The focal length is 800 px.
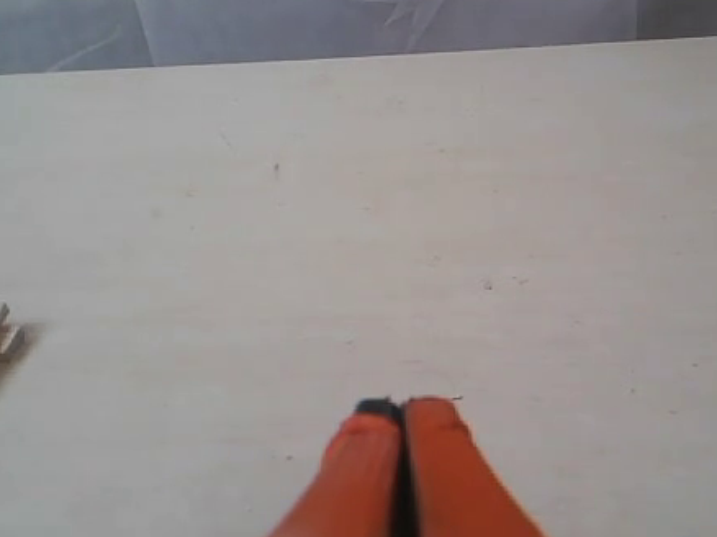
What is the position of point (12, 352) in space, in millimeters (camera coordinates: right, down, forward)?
(-164, 40, 401)

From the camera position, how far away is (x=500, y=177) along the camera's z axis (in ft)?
1.63

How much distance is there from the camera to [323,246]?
0.45 meters

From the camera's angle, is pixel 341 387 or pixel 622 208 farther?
pixel 622 208

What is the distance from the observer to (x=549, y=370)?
0.36 meters

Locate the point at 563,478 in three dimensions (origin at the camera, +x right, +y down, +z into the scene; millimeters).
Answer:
(81, 82, 315)

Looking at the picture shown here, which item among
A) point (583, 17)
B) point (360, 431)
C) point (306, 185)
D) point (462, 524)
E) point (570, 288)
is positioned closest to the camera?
point (462, 524)

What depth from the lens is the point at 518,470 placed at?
320mm

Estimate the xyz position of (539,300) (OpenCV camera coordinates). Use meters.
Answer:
(0.091, 0.016, 0.400)

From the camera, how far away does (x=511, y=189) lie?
485 millimetres

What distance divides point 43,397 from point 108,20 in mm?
530

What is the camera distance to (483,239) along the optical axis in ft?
1.46

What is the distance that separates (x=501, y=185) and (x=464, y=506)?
0.42 meters

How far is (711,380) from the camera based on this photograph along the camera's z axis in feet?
1.15

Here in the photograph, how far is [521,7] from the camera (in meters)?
0.76

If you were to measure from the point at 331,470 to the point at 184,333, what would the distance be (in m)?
0.32

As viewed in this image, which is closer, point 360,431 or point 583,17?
point 360,431

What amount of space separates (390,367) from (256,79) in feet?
1.15

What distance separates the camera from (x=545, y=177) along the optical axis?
494 millimetres

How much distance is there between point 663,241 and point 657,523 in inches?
7.15

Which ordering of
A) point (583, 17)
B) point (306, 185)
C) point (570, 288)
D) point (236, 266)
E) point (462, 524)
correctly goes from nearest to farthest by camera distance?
point (462, 524) < point (570, 288) < point (236, 266) < point (306, 185) < point (583, 17)

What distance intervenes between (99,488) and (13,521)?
3.2 centimetres

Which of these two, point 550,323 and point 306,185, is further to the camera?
point 306,185
